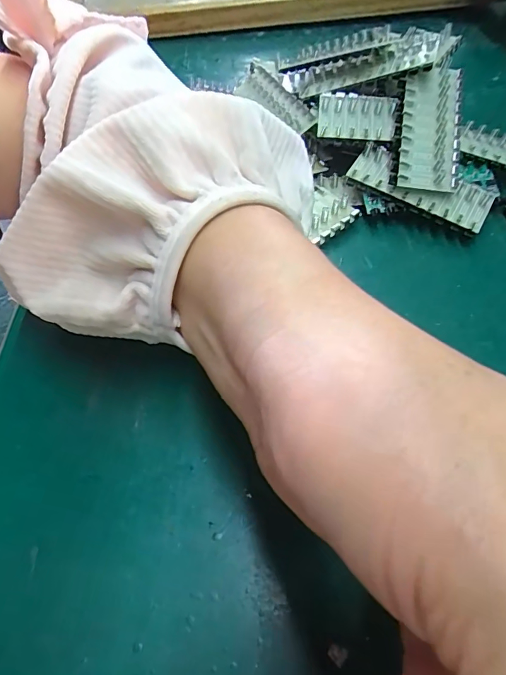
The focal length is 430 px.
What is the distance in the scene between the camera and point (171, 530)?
0.158 metres

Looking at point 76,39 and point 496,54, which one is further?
point 496,54

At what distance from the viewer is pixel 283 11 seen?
443 millimetres

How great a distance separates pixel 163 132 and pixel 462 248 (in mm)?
175

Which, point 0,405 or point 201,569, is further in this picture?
point 0,405

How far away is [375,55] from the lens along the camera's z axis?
0.277 m

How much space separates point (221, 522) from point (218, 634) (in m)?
0.034

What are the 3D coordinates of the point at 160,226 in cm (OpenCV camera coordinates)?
(-3.1, -3.7, 14.3)

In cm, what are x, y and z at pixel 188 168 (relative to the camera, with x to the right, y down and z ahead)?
(-2.2, -5.7, 14.5)

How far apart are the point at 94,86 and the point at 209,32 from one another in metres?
0.311

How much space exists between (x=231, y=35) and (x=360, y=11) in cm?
13.4

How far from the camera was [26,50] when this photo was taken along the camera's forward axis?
199 mm

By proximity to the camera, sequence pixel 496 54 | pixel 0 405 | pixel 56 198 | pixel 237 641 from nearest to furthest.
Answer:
pixel 237 641
pixel 56 198
pixel 0 405
pixel 496 54

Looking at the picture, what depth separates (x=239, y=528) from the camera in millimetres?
158

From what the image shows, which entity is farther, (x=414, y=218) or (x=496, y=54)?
(x=496, y=54)

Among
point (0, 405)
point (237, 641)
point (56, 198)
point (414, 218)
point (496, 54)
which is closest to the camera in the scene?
point (237, 641)

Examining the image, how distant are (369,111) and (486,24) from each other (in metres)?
0.324

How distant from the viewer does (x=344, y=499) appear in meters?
0.076

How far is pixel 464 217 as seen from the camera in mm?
238

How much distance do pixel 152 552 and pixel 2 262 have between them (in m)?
0.127

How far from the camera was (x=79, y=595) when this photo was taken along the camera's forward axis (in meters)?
0.148

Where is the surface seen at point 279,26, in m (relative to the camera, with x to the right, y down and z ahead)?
(0.028, -0.320, 0.440)

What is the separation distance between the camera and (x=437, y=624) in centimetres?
6.4
